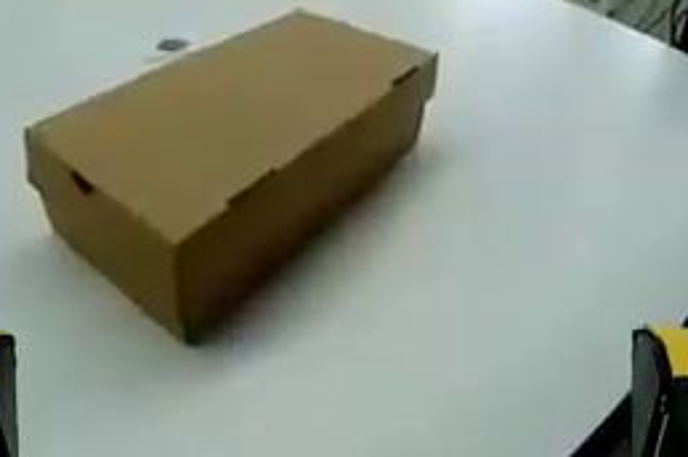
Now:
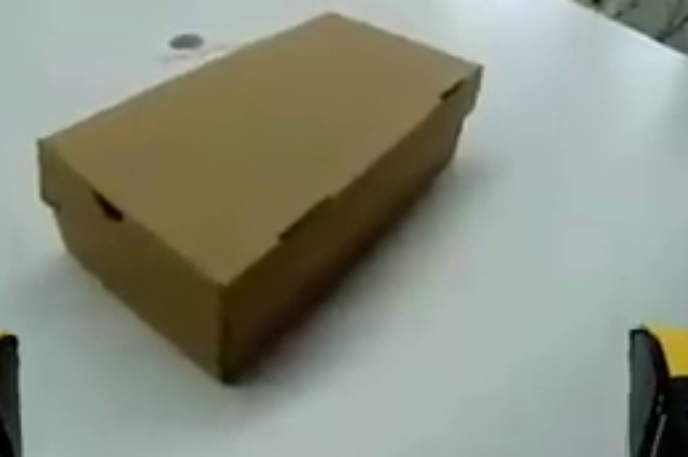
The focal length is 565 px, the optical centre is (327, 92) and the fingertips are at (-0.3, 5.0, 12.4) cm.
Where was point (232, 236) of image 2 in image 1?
[187, 204]
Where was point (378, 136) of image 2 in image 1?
[329, 117]
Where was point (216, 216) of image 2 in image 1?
[174, 186]
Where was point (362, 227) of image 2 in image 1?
[320, 201]
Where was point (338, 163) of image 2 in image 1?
[290, 140]
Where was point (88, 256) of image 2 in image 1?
[72, 235]
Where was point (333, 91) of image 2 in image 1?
[292, 79]
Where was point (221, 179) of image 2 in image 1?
[182, 156]
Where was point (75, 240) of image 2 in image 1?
[60, 221]
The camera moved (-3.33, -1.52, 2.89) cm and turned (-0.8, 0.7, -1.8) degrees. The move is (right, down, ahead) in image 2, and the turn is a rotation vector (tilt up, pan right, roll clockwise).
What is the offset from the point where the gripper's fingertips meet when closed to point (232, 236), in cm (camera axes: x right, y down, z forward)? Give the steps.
In image 1: (187, 204)
Lens distortion: small
With the camera's turn undone = (187, 204) rotated by (0.8, -0.7, 1.8) degrees = (177, 192)
Parallax in x = 177 - 232 = -55 px
Pixels from centre = 177 - 327 = -150 px
Depth = (focal length · move right - pixels from centre · move ahead) / parallax = (565 · (-3.33) - (-150) · 2.89) / (-55) = (-1881.45 - (-433.5)) / (-55) = -1447.95 / (-55) = 26.3 cm
Right of the camera ≈ -4.6 cm
Down from the camera ≈ 7.0 cm
From the fingertips = (right, down, depth) - fingertips = (-4.6, 7.0, 26.3) - (-0.3, 5.0, 12.4) = (-4.3, 2.0, 13.9) cm
If I closed now, would that point be between the fingertips? no
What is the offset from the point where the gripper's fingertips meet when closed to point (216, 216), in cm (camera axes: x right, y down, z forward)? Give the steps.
In image 1: (174, 186)
Lens distortion: small
With the camera's turn undone = (174, 186) rotated by (0.8, -0.7, 1.8) degrees = (164, 173)
Parallax in x = 164 - 216 = -52 px
Pixels from centre = 164 - 327 = -163 px
Depth = (focal length · move right - pixels from centre · move ahead) / parallax = (565 · (-3.33) - (-163) · 2.89) / (-52) = (-1881.45 - (-471.07)) / (-52) = -1410.38 / (-52) = 27.1 cm
Right of the camera ≈ -5.5 cm
Down from the camera ≈ 6.1 cm
From the fingertips = (right, down, depth) - fingertips = (-5.5, 6.1, 27.1) - (-0.3, 5.0, 12.4) = (-5.2, 1.1, 14.7) cm
If I closed now, would that point be between the fingertips? no
